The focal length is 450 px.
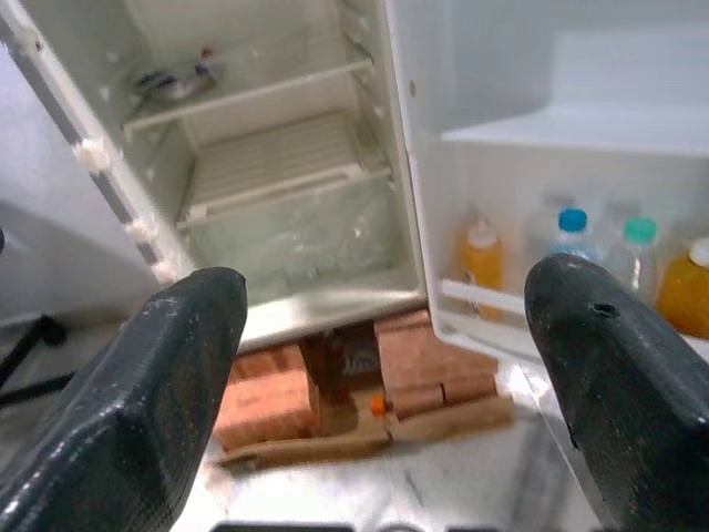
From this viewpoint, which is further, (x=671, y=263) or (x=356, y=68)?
(x=356, y=68)

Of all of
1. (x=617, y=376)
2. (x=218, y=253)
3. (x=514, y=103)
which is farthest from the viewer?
(x=218, y=253)

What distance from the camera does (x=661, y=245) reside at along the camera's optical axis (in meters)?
0.501

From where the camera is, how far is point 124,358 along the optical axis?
6.3 centimetres

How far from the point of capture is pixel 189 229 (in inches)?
30.73

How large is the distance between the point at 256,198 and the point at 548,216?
0.462 metres

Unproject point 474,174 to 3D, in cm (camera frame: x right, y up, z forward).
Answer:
(14.7, 11.7, 56.3)

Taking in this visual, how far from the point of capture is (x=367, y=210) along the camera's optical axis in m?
0.822

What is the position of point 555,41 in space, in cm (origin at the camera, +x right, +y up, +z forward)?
(19.4, 22.2, 43.8)

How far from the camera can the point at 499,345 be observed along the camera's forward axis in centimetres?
65.8

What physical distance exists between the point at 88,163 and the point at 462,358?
66.0cm

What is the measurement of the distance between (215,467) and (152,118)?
2.280 feet

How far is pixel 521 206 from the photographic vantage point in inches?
22.52

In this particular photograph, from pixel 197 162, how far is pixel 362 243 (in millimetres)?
366

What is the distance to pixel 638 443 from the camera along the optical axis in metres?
0.064

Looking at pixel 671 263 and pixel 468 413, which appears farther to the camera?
pixel 468 413

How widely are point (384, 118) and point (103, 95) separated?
40.3cm

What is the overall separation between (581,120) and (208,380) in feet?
1.596

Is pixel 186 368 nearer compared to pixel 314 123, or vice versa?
pixel 186 368

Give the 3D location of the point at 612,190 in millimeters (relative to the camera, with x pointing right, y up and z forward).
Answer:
(283, 87, 499)

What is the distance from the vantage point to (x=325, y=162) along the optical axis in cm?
80.2

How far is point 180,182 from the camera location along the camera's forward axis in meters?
0.826

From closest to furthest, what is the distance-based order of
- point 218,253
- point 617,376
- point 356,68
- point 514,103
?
point 617,376
point 514,103
point 356,68
point 218,253
